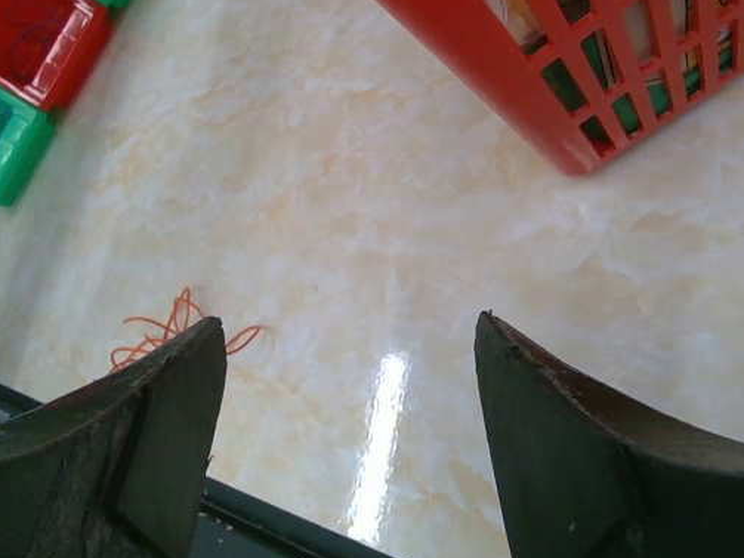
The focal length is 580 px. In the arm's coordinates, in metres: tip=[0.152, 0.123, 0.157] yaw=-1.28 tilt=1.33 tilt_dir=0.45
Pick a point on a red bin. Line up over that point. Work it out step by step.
Red bin: pixel (599, 8)
Spot straight below the gripper: (531, 403)
Error right in the image ≈ 0.071 m
Error up in the image ≈ 0.094 m
Image right, in the arm's axes = (cos(yaw), sin(yaw)) = (cos(-1.28), sin(-1.28)) = (0.287, -0.958)
Image up, in the arm's axes = (-sin(yaw), cos(yaw)) = (0.958, 0.287)
Move = error right × image right + error up × image up = 0.071 × (0.287, -0.958) + 0.094 × (0.958, 0.287) = (0.110, -0.041) m
Target = tip + move = (0.152, 0.123) + (0.110, -0.041) = (0.262, 0.082) m
Distance to move = √(0.110² + (-0.041)²) = 0.117 m
Lined up already (within 0.02 m)? 0.117 ≥ 0.02, so no
